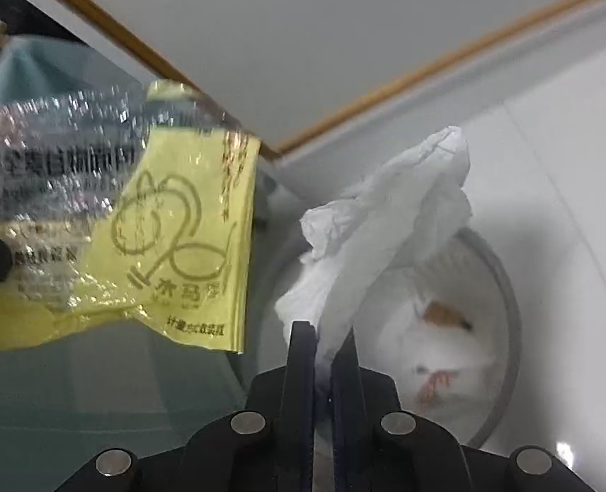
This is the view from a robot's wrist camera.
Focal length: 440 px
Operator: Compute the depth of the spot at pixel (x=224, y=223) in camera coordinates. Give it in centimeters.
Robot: about 15.7 centimeters
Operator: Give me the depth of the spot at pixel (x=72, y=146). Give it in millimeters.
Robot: about 159 millimeters
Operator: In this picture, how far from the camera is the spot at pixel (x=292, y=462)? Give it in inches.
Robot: about 2.9 inches
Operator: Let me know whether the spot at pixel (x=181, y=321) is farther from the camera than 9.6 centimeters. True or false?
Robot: true
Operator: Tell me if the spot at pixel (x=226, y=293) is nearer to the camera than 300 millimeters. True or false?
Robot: true
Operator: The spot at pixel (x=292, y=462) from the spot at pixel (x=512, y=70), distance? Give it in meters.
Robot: about 0.520 meters
